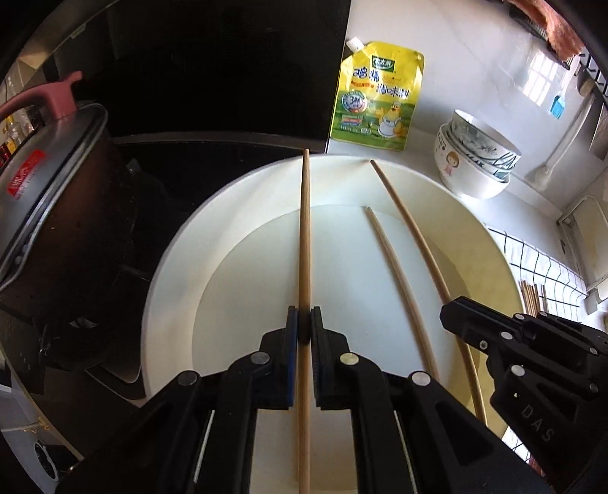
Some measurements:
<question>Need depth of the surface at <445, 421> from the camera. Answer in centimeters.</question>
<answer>4.8 centimeters</answer>
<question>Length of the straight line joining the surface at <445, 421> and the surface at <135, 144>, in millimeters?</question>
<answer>514 millimeters</answer>
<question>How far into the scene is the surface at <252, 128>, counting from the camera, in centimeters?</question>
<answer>30.5 centimeters</answer>
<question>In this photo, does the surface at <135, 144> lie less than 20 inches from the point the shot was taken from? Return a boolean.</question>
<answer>true</answer>
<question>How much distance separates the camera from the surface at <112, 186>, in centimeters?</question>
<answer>12.3 centimeters</answer>
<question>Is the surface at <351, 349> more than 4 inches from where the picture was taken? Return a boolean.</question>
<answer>true</answer>
